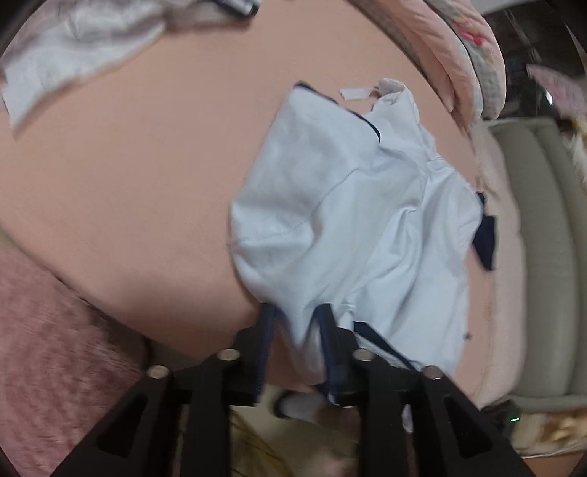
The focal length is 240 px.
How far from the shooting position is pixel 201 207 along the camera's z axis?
0.151 meters

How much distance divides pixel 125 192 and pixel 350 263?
0.489 feet

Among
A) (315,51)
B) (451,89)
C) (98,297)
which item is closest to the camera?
(98,297)

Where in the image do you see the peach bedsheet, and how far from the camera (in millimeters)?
(126, 179), 127 millimeters

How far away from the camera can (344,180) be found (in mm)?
127

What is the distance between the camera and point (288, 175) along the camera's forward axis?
0.142 meters

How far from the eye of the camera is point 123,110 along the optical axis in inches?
5.04

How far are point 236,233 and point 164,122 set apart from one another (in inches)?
4.19

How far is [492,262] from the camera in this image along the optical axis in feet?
1.442

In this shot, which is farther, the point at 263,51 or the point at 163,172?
the point at 263,51

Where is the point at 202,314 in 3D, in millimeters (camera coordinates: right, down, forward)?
(-58, 48, 137)

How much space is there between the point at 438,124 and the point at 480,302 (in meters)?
0.424

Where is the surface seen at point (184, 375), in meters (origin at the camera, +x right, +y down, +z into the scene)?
(-0.038, 0.046, 0.065)

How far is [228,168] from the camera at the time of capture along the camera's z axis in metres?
0.165

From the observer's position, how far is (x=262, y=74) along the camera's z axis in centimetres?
19.8

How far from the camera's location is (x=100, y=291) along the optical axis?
0.106 meters

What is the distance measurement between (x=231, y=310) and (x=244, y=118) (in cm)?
15.3

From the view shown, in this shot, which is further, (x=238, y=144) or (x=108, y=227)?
(x=238, y=144)
